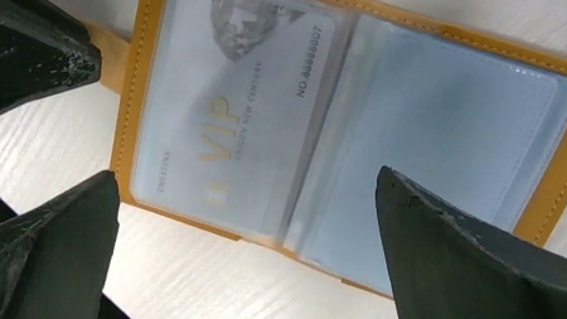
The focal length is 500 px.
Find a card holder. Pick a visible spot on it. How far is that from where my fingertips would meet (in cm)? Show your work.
Where the fingertips would meet: pixel (248, 181), depth ≈ 14.9 cm
Card holder: pixel (276, 87), depth ≈ 17.4 cm
Forward = object depth − fingertip depth = 17.4 − 14.9 = 2.5 cm
Right of the fingertips ≈ 0.9 cm
Down from the fingertips ≈ -2.9 cm
Straight-line distance = √(forward² + right² + down²) = √(2.5² + 0.9² + (-2.9)²) = 3.9 cm
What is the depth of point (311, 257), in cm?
19.4
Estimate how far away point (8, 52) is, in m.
0.156
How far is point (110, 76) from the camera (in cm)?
19.7
